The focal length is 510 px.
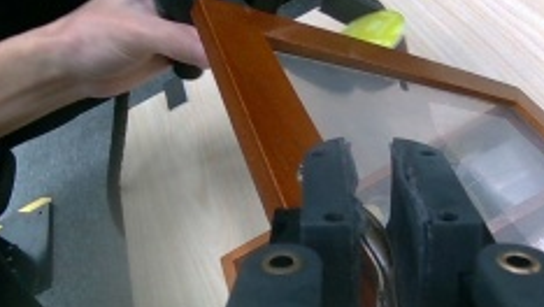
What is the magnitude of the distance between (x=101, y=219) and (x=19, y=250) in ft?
0.960

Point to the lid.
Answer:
(252, 91)

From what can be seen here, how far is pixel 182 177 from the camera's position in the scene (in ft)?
1.459

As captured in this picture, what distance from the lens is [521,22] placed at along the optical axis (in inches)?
15.39

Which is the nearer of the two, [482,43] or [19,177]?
[482,43]

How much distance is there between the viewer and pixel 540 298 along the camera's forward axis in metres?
0.060

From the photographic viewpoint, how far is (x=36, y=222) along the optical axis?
172.5 centimetres

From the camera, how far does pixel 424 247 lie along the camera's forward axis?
78 millimetres

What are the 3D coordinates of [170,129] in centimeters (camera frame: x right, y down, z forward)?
(-9.5, -2.3, 49.5)

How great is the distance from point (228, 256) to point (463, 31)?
275 mm

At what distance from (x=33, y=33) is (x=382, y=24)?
0.217 metres

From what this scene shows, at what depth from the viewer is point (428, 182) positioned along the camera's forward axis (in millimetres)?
88

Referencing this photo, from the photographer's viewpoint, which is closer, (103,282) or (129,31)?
(129,31)

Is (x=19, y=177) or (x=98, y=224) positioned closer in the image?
(x=98, y=224)

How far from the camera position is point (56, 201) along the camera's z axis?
1766 mm

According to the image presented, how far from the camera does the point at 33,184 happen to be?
1885 millimetres

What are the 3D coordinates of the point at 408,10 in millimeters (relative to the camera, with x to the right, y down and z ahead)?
(128, -134, 463)

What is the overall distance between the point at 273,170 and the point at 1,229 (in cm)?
189.3
